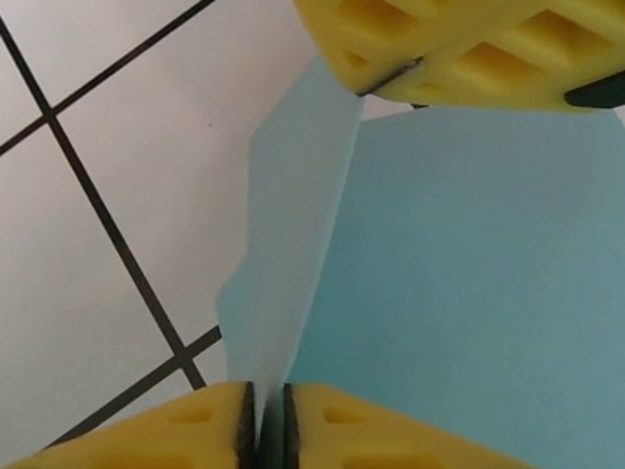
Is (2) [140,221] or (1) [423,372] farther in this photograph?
(2) [140,221]

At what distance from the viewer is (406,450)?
0.074m

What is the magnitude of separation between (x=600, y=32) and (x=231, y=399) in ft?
0.213

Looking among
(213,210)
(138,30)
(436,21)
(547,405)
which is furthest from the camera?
(138,30)

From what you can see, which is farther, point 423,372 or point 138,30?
point 138,30

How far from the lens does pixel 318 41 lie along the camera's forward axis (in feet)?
0.309

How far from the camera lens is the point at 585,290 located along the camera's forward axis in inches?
6.40

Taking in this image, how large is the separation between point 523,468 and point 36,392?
0.157 metres

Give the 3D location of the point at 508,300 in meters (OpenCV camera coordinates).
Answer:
(0.050, 0.016, 0.164)

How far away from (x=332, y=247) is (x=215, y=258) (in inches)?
1.44

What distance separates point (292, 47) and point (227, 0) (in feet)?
0.105

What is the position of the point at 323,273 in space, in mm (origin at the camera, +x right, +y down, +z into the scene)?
(3, 11, 173)

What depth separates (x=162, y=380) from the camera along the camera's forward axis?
0.586ft

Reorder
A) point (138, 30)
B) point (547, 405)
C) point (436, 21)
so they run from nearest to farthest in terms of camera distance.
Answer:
point (436, 21)
point (547, 405)
point (138, 30)

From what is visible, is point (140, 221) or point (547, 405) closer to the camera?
point (547, 405)

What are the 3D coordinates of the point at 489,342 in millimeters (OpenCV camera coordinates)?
(44, 27, 162)

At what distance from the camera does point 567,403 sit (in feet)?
0.512

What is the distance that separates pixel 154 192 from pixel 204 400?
0.122 metres

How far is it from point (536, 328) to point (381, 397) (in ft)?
0.139

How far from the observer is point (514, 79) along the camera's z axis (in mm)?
90

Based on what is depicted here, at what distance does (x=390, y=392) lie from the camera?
0.161m

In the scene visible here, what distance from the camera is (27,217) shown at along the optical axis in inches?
7.90

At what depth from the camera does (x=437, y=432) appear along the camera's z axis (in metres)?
0.078
